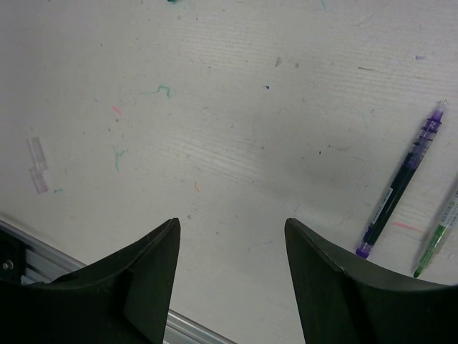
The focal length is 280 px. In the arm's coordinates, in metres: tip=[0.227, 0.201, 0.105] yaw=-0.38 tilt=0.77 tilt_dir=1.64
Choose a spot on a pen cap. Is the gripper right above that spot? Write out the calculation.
Pen cap: at (33, 145)
Where the gripper would land: (277, 177)
Error right in the picture ≈ -0.302 m
Error up in the picture ≈ 0.017 m
Picture right, in the arm's axes = (cos(yaw), sin(yaw)) = (cos(-0.38), sin(-0.38)) = (0.929, -0.371)
Picture up, in the arm's axes = (-sin(yaw), cos(yaw)) = (0.371, 0.929)
Move = error right × picture right + error up × picture up = -0.302 × (0.929, -0.371) + 0.017 × (0.371, 0.929) = (-0.274, 0.128) m
Goal = tip + move = (0.227, 0.201) + (-0.274, 0.128) = (-0.047, 0.329) m
Distance to move = √((-0.274)² + 0.128²) = 0.302 m
Lined up (within 0.02 m)? 0.302 ≥ 0.02, so no
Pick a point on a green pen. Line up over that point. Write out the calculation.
Green pen: at (442, 227)
Where the gripper would land: (277, 177)
Error right in the picture ≈ 0.119 m
Error up in the picture ≈ -0.025 m
Picture right, in the arm's axes = (cos(yaw), sin(yaw)) = (cos(-0.38), sin(-0.38)) = (0.929, -0.371)
Picture up, in the arm's axes = (-sin(yaw), cos(yaw)) = (0.371, 0.929)
Move = error right × picture right + error up × picture up = 0.119 × (0.929, -0.371) + (-0.025) × (0.371, 0.929) = (0.101, -0.067) m
Goal = tip + move = (0.227, 0.201) + (0.101, -0.067) = (0.328, 0.134) m
Distance to move = √(0.101² + (-0.067)²) = 0.121 m
Lined up to begin with (within 0.02 m)? 0.121 ≥ 0.02, so no
